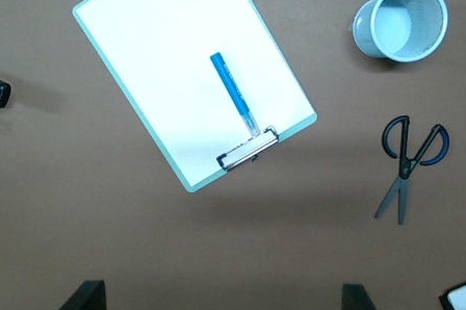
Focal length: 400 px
fingertips to the blue marker located at (215, 57) under 20 cm? Answer in JSON.
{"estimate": false}
